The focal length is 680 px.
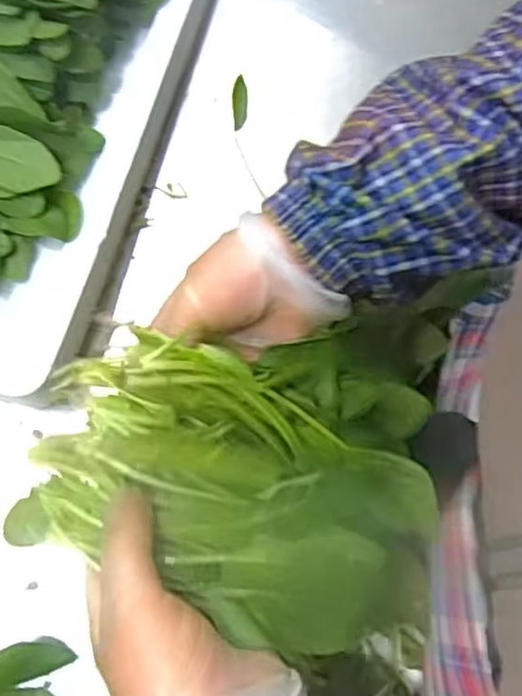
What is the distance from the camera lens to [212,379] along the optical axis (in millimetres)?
309

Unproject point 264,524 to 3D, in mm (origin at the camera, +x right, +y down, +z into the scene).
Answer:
(1, 75, 333)

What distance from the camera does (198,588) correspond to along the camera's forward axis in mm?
333

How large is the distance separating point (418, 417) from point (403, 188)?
4.77 inches

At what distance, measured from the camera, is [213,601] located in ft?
1.09

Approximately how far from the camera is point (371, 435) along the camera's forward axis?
375 millimetres

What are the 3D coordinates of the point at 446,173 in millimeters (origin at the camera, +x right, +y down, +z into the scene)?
(86, -82, 313)

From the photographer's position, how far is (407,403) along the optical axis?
37.3cm

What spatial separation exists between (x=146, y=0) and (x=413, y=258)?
332 mm

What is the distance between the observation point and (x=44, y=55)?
438 millimetres

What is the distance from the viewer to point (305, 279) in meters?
0.33

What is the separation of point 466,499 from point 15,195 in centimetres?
32.2

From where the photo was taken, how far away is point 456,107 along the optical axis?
315 mm

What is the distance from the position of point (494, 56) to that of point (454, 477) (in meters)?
0.20

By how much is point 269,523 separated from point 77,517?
9.4cm

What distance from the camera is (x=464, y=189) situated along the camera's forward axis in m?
0.32

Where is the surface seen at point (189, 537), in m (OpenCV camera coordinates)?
(-0.034, 0.082, 0.337)
